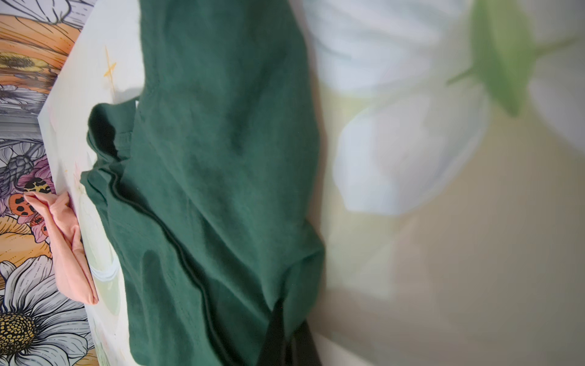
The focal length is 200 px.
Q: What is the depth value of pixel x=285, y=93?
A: Depth: 7.7 cm.
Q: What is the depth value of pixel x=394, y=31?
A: Depth: 6.4 cm.
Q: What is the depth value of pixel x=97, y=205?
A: Depth: 24.1 cm.
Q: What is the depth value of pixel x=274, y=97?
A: Depth: 7.8 cm.
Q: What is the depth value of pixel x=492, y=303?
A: Depth: 6.1 cm.
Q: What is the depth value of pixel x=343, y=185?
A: Depth: 8.0 cm.
